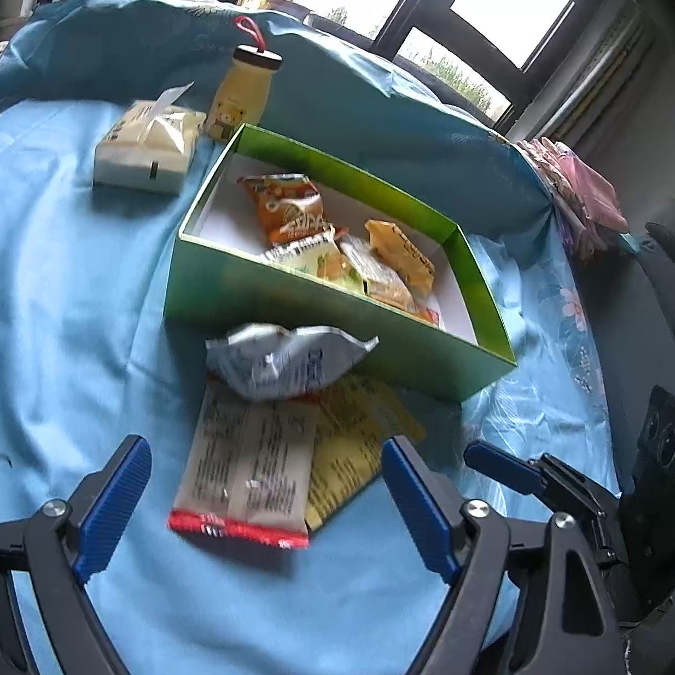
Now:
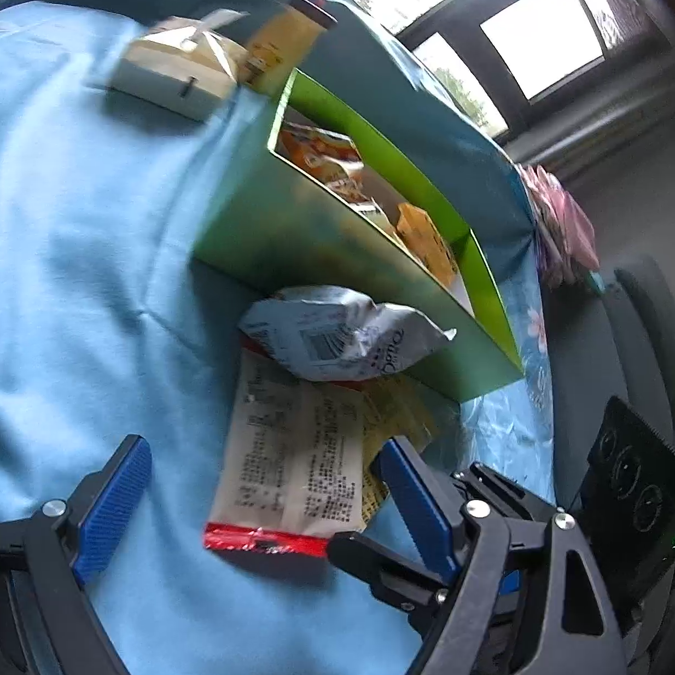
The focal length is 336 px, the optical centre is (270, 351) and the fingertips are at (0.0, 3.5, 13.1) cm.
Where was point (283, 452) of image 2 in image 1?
[229, 457]
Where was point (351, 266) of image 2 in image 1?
[295, 300]
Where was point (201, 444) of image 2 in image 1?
[171, 455]
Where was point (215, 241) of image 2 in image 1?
[176, 304]
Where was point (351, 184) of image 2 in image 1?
[309, 219]
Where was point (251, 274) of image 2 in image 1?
[219, 321]
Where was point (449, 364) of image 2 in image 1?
[435, 367]
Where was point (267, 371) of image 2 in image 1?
[223, 396]
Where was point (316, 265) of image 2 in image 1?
[266, 305]
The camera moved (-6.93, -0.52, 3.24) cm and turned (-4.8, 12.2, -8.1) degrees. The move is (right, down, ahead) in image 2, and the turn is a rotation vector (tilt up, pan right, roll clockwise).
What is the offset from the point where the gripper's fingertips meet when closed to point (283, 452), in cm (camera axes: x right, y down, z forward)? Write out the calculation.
Same point in image 1: (229, 457)
Lens distortion: small
Without the rotation = (229, 457) rotated by (4.8, -12.2, 8.1) degrees = (142, 420)
Disparity in x = 142 - 283 = -141 px
Pixels from centre = 142 - 270 = -128 px
Depth = (focal length * move right - pixels from centre * move ahead) / disparity = (336 * (-6.93) - (-128) * 3.24) / (-141) = (-2328.48 - (-414.72)) / (-141) = -1913.76 / (-141) = 13.6 cm
Right of the camera ~ 0.5 cm
Down from the camera ~ 4.3 cm
Offset = (right, down, depth) - fingertips = (0.5, 4.3, 13.6) - (0.0, 3.5, 13.1) = (0.5, 0.8, 0.5) cm
Between the fingers? yes
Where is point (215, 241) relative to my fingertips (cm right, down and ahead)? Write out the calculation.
Same point in image 1: (176, 304)
Lens distortion: small
Without the rotation = (176, 304) rotated by (4.8, -12.2, 8.1) degrees = (101, 250)
Disparity in x = 101 - 215 = -114 px
Pixels from centre = 101 - 270 = -169 px
Depth = (focal length * move right - pixels from centre * move ahead) / disparity = (336 * (-6.93) - (-169) * 3.24) / (-114) = (-2328.48 - (-547.56)) / (-114) = -1780.92 / (-114) = 15.6 cm
Right of the camera ~ -2.7 cm
Down from the camera ~ -5.3 cm
Offset = (right, down, depth) - fingertips = (-2.7, -5.3, 15.6) - (0.0, 3.5, 13.1) = (-2.7, -8.8, 2.5) cm
Between the fingers? no
